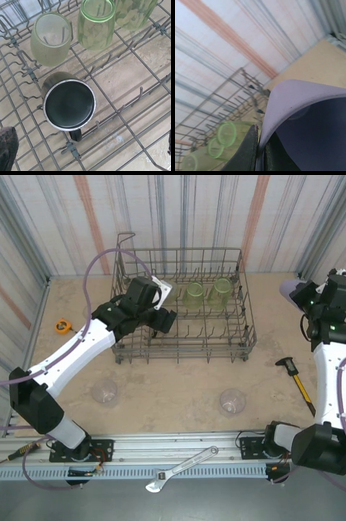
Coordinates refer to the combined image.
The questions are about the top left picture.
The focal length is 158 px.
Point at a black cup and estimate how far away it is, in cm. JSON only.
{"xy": [69, 104], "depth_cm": 23.5}
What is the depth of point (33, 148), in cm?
28.9
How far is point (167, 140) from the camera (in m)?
0.307
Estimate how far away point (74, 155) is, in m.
0.282
